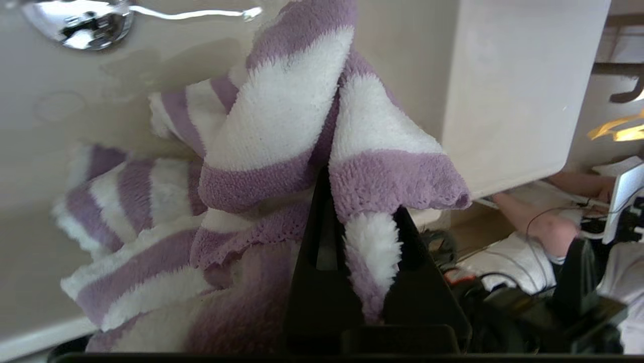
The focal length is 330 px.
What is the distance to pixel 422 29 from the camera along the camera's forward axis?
12.33 inches

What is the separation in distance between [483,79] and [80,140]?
0.455 meters

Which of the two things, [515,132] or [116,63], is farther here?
[515,132]

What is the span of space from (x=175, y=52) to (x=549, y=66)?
51.1 cm

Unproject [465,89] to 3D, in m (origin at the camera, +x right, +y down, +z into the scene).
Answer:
(0.182, -0.123, 0.415)

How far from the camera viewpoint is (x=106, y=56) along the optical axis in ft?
0.904

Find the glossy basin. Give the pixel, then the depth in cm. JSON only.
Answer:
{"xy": [40, 161], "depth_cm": 26.7}

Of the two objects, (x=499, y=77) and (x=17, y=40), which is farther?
(x=499, y=77)

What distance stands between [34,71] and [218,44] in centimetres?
14.6

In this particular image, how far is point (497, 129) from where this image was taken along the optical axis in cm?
47.0

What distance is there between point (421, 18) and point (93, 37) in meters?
0.286

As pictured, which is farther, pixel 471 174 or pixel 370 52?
pixel 471 174

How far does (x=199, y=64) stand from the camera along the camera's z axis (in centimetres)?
31.0

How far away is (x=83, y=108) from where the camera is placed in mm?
275

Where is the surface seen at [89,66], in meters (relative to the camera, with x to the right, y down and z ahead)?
(-0.194, -0.100, 0.271)

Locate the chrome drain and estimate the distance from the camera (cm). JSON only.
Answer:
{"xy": [80, 22], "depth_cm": 25.5}

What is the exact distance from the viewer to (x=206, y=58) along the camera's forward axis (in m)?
0.311

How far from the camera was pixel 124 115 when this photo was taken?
0.291 m

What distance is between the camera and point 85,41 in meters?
0.262
